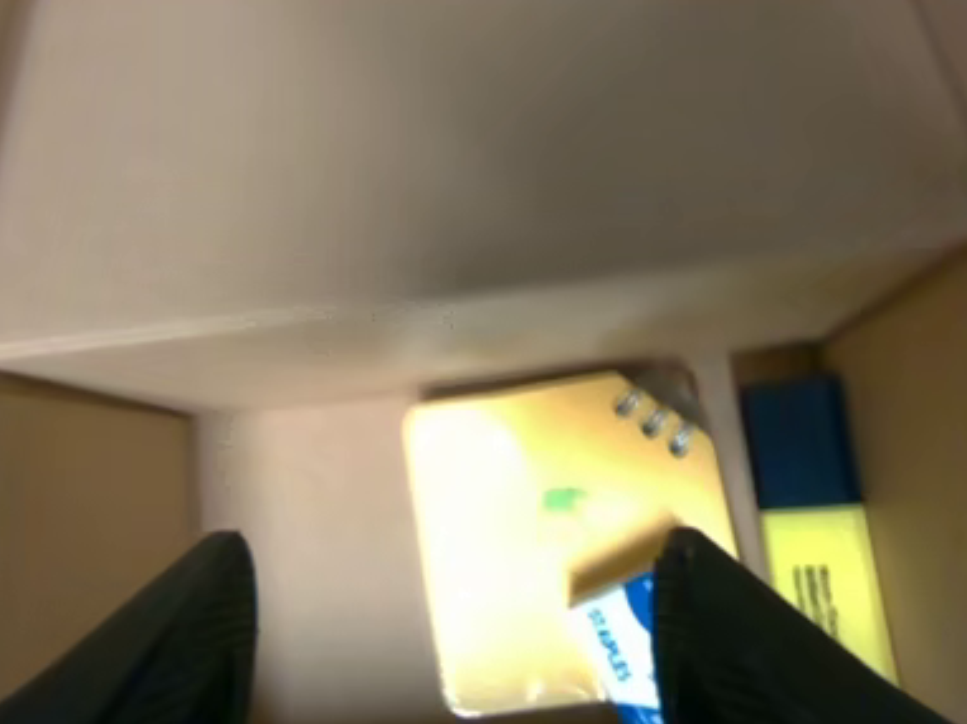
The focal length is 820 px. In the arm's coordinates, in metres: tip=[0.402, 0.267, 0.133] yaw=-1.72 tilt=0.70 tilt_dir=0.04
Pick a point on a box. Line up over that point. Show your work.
Box: pixel (317, 130)
Where the gripper would land: (525, 549)
Gap right in the picture: about -0.034 m
Gap up in the picture: about 0.082 m
Picture right, in the arm's axes = (cos(yaw), sin(yaw)) = (cos(-1.72), sin(-1.72)) = (-0.149, -0.989)
Picture up, in the arm's axes = (-sin(yaw), cos(yaw)) = (0.989, -0.149)
Move = gap right * picture right + gap up * picture up = -0.034 * (-0.149, -0.989) + 0.082 * (0.989, -0.149) = (0.086, 0.021) m
Goal = tip + move = (0.402, 0.267) + (0.086, 0.021) = (0.488, 0.288) m
Length of the move = sqrt(0.086^2 + 0.021^2) = 0.089 m
Lined up before the move (within 0.02 m)? 0.089 >= 0.02, so no
